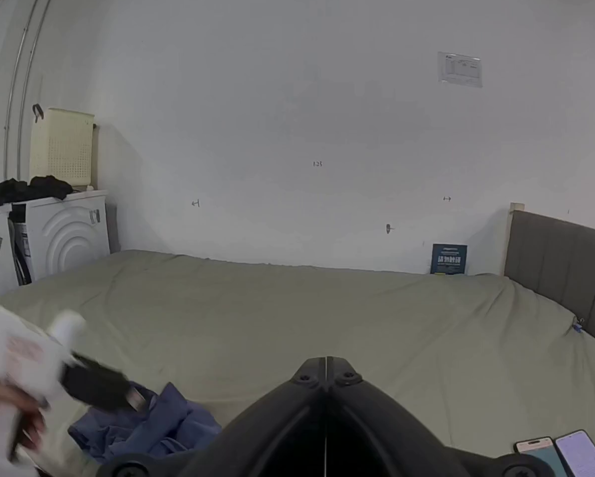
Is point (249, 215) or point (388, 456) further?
point (249, 215)

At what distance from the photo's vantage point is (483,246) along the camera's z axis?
1190mm

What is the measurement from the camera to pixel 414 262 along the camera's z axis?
50.58 inches

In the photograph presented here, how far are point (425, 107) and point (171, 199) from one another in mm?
1408

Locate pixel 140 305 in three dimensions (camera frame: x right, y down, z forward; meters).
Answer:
(-0.508, 0.212, 0.813)

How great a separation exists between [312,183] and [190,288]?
2.362 ft

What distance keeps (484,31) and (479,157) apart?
705 millimetres

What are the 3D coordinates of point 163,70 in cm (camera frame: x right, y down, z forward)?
(-81.0, -97.7, 137.2)

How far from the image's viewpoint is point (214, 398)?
45.9cm

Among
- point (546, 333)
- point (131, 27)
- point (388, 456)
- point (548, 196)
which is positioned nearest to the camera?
point (388, 456)

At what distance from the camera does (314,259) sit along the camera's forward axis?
1387 millimetres

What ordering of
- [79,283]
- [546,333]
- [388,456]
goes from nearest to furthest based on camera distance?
1. [388,456]
2. [546,333]
3. [79,283]

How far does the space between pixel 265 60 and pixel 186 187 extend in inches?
30.73

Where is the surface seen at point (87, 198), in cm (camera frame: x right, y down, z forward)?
(-119.2, -22.5, 131.9)

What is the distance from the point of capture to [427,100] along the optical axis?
1.132 meters

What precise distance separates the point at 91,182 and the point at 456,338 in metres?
2.123

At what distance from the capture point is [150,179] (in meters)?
1.514

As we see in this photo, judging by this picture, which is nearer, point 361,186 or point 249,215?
point 361,186

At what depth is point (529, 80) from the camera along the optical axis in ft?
3.165

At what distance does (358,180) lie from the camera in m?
1.275

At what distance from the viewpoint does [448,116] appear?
112.3 centimetres

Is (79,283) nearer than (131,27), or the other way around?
(79,283)

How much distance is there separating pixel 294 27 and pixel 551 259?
1.541 metres
